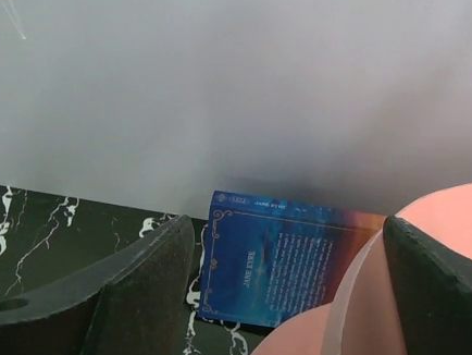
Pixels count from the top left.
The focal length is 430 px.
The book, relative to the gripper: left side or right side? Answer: left
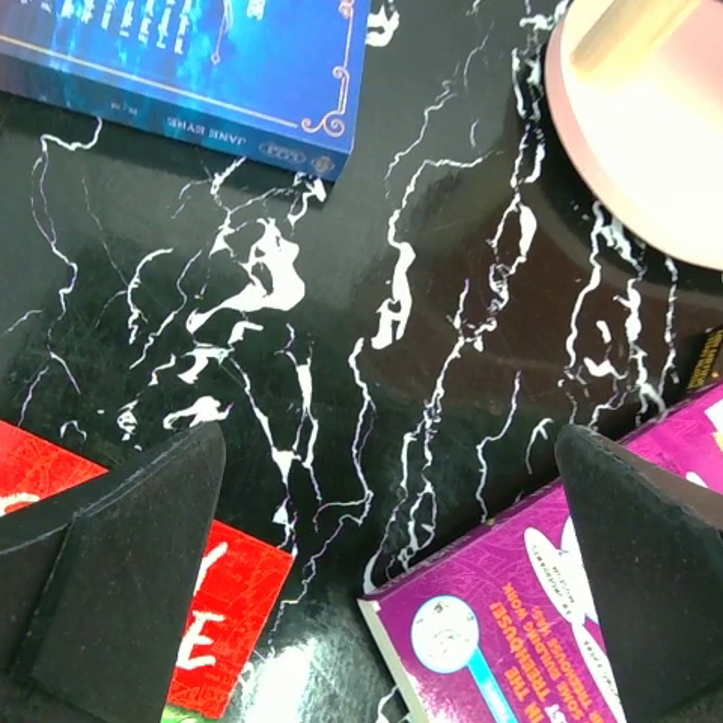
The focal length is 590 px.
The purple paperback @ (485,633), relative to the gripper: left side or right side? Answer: right
